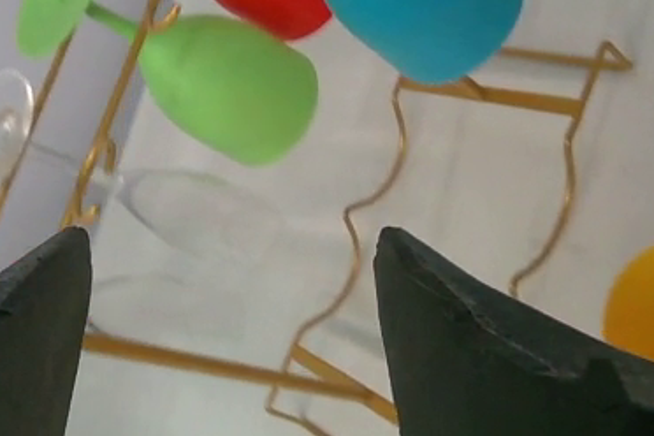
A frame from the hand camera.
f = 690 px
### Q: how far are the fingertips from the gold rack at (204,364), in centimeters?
Roughly 25.3 centimeters.

